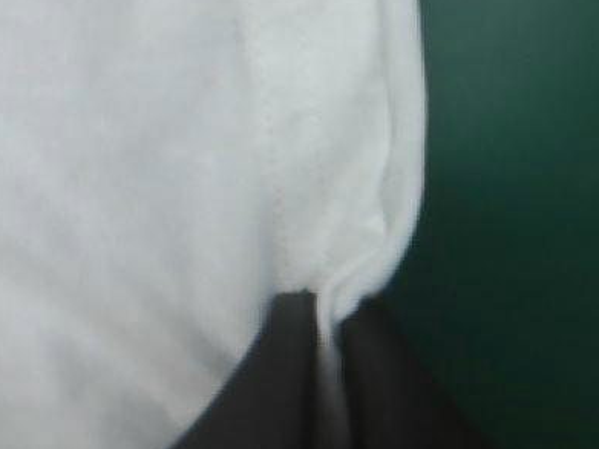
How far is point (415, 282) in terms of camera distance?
121mm

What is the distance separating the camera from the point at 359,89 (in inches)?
4.56

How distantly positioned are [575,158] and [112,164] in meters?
0.07

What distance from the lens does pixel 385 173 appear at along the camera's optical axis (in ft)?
0.38

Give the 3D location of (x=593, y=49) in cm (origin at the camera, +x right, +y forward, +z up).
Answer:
(4.3, 10.9, 2.6)

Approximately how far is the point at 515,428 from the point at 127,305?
0.07 meters

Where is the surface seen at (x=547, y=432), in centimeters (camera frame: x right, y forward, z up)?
(4.1, 13.0, -3.4)

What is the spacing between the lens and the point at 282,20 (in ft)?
0.38

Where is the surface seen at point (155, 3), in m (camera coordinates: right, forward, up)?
(-0.023, 0.117, 0.035)

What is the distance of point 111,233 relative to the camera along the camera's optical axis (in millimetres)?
122

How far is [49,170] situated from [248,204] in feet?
0.10

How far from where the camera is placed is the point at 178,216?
0.12m

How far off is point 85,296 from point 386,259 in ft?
0.16

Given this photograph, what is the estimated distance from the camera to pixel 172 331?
124 mm

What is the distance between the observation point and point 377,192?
0.385 feet

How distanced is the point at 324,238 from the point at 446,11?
39 mm

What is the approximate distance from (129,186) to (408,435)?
6.3 centimetres

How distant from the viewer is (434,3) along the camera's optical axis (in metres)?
0.11
